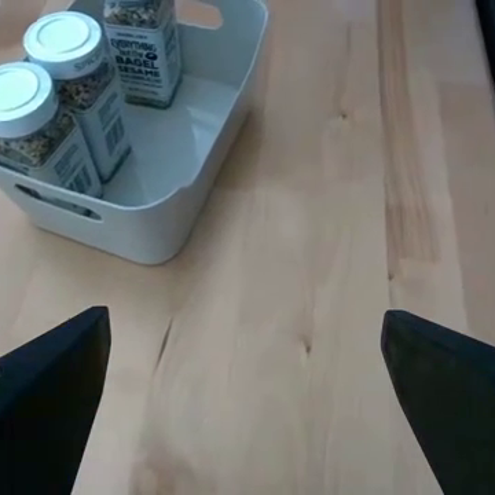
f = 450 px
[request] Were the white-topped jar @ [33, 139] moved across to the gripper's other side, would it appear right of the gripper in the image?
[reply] yes
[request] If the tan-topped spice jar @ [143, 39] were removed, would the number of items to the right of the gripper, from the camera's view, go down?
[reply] no
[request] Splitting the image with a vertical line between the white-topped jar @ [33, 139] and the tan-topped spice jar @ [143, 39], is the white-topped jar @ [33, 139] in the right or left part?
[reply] left
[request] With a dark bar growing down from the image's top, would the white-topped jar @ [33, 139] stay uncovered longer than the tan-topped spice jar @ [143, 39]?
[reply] yes
